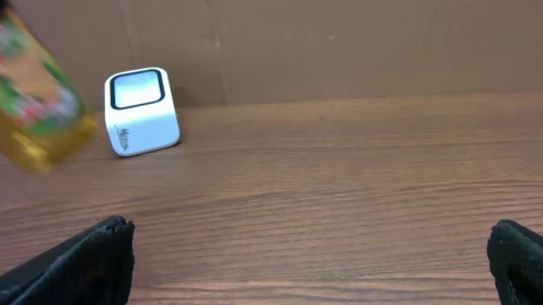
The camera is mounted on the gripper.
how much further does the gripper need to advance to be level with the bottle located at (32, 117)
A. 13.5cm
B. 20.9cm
A
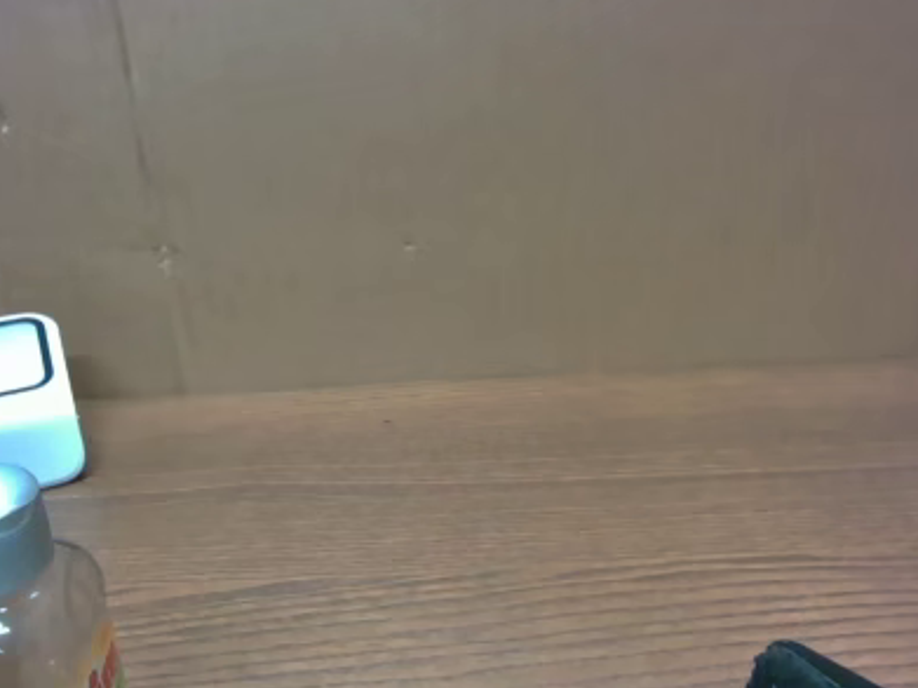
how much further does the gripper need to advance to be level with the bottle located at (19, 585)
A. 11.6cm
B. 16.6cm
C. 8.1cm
C
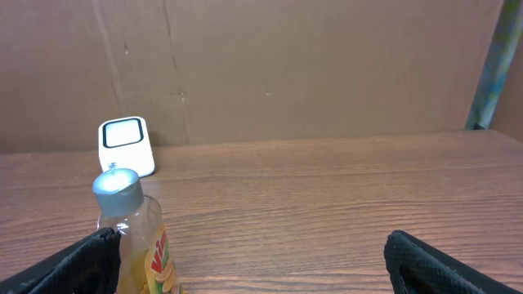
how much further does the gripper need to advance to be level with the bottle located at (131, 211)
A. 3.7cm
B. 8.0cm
B
